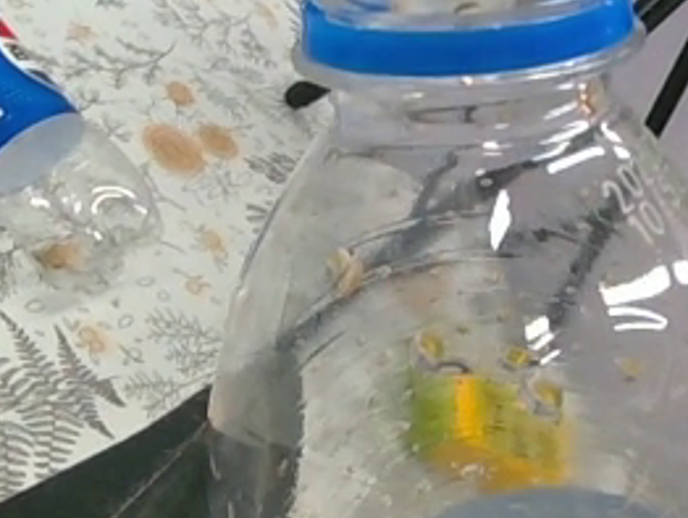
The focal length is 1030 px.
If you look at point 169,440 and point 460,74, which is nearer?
point 460,74

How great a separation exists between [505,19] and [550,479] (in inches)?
1.49

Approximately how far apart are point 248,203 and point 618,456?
573 mm

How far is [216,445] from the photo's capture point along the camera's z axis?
10.4cm

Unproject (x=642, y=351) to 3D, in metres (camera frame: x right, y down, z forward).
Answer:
(0.025, 0.008, 0.086)

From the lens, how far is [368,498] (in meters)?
0.089

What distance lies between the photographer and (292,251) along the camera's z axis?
0.093 metres

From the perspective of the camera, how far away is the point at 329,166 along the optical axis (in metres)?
0.089

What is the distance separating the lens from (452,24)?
0.079m

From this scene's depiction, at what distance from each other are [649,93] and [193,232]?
1.129 ft

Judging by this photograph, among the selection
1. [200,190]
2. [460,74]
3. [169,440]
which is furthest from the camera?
[200,190]

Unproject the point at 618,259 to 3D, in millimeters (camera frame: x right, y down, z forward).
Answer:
(23, 0, 85)

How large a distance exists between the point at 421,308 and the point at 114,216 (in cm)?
41.7

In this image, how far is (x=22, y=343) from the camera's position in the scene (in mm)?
485

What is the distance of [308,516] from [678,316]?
3.7 cm

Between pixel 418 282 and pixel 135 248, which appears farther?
pixel 135 248

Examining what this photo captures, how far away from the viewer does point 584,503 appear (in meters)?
0.085

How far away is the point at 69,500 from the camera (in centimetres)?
9.1

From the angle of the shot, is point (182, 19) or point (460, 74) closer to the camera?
point (460, 74)

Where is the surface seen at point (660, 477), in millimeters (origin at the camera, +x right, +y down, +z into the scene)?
(29, 20, 92)

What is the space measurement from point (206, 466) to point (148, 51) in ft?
1.995

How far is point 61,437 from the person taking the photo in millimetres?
467

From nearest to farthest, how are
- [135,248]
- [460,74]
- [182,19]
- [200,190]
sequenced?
[460,74] → [135,248] → [200,190] → [182,19]
